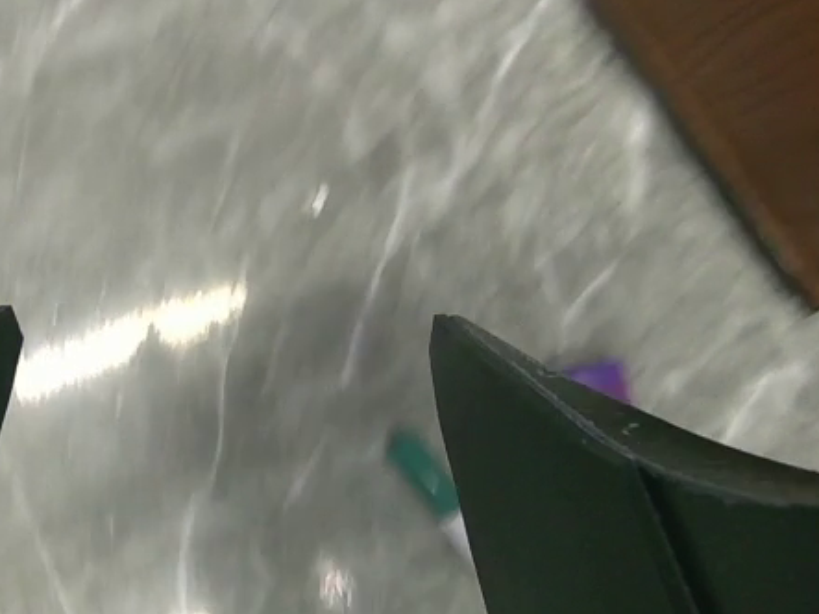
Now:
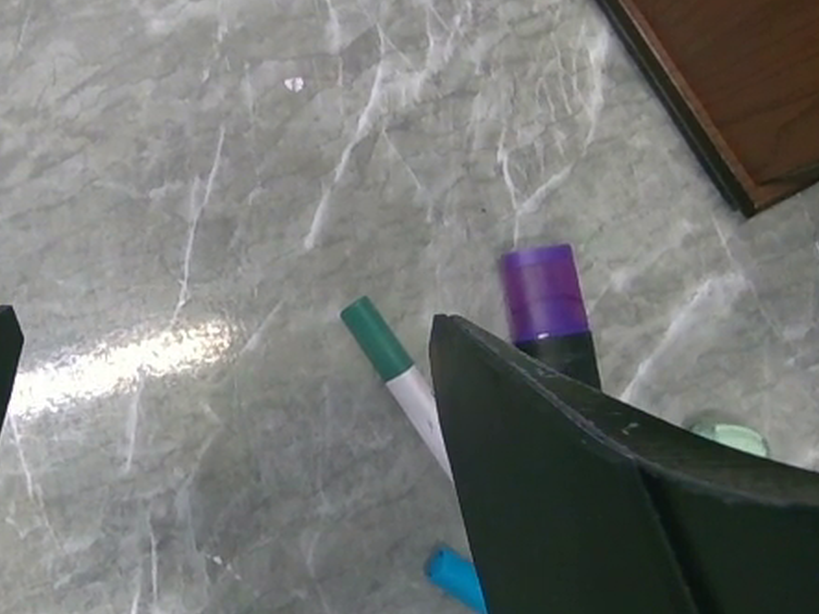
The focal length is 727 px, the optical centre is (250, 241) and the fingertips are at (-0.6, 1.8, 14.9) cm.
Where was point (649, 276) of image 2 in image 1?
[704, 377]
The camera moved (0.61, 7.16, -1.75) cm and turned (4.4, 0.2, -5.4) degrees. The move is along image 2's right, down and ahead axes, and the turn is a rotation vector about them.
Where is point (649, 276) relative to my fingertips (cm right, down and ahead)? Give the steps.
In image 1: (704, 377)
Lens distortion: small
With the camera's turn undone = (704, 377) rotated by (-4.4, -0.2, 5.4) degrees = (692, 478)
Parallax in y = 478 - 276 = 202 px
Pixels from centre = 478 - 241 = 237 px
Depth = (focal length × move down - pixels from centre × move ahead) / parallax = (727 × 7.16 - 237 × (-1.75)) / 202 = (5205.32 - (-414.75)) / 202 = 5620.07 / 202 = 27.8 cm
Right of the camera ≈ 15.4 cm
Down from the camera ≈ 1.4 cm
Offset = (right, down, depth) - fingertips = (15.4, 1.4, 27.8) - (-0.6, 1.8, 14.9) = (16.0, -0.4, 12.9) cm
Between the fingers? no
